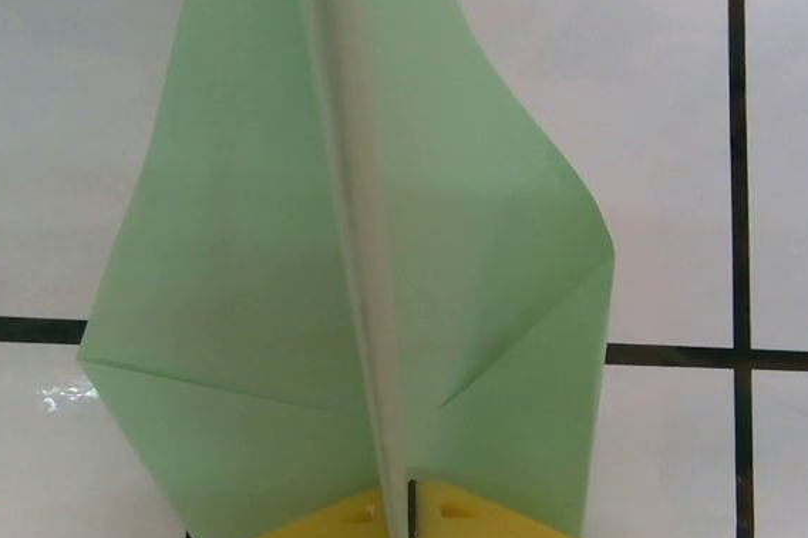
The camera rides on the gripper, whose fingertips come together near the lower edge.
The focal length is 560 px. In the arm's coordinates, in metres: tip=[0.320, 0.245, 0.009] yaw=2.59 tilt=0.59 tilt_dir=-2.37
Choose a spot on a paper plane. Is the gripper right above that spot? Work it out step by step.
Paper plane: at (225, 289)
Spot straight below the gripper: (405, 513)
Gap right in the image ≈ -0.029 m
Gap up in the image ≈ 0.037 m
Image right, in the arm's axes = (cos(yaw), sin(yaw)) = (cos(2.59), sin(2.59)) = (-0.852, 0.524)
Image up, in the arm's axes = (-sin(yaw), cos(yaw)) = (-0.524, -0.852)
Move = gap right * image right + gap up * image up = -0.029 * (-0.852, 0.524) + 0.037 * (-0.524, -0.852) = (0.005, -0.047) m
New position = tip + move = (0.320, 0.245) + (0.005, -0.047) = (0.325, 0.198) m
Distance to move = sqrt(0.005^2 + (-0.047)^2) = 0.047 m
Lined up (within 0.02 m)? 0.047 >= 0.02, so no
